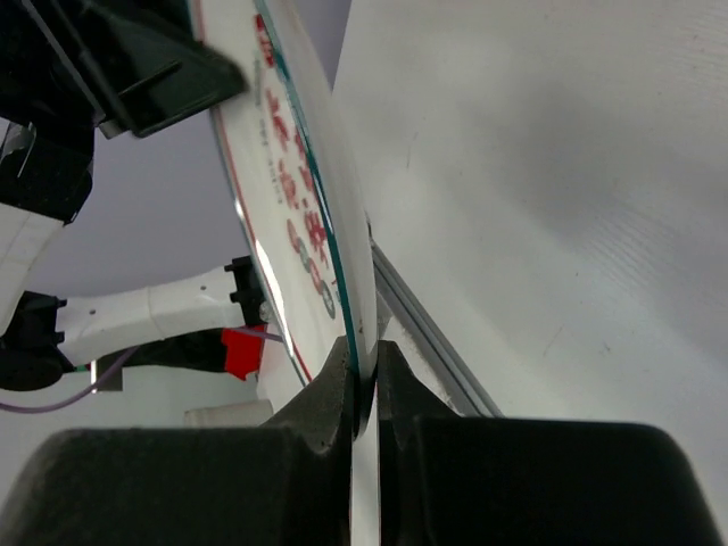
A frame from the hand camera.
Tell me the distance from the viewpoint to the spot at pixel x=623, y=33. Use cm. 27.8 centimeters
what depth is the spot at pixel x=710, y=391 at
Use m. 0.241 meters
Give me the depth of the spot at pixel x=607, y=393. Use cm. 29.4 centimeters
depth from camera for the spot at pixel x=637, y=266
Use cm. 27.5 centimeters
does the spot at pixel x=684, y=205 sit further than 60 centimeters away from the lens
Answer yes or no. no
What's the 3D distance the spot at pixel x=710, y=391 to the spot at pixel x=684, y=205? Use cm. 10.4 centimeters
